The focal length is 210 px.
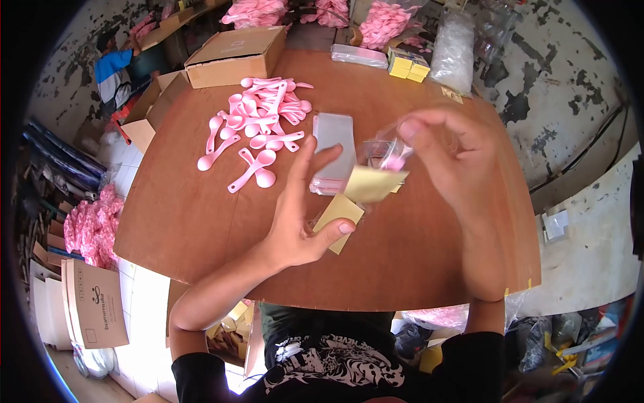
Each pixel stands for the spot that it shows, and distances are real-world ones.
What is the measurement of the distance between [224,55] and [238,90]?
0.396 feet

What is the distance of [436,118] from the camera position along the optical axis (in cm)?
13.4

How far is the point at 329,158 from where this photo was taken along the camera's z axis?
0.224 meters

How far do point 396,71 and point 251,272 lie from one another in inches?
28.00

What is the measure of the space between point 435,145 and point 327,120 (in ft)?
1.071

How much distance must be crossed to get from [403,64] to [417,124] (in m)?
0.594

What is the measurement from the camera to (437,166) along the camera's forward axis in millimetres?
143

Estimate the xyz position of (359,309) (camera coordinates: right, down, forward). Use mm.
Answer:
(48, 169, 314)

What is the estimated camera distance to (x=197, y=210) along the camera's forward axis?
34.1 cm

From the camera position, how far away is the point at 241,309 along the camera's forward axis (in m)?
0.794

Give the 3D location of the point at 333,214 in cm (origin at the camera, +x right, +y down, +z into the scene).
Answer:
(0.3, 1.2, 35.2)

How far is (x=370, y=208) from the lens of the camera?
0.383m

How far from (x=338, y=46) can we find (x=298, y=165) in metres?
0.687

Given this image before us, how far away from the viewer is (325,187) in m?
0.362

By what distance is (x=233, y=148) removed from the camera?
39.7cm

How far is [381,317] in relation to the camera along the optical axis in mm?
507

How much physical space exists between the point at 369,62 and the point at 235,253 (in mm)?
686

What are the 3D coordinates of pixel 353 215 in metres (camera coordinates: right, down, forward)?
(0.039, 0.015, 0.361)
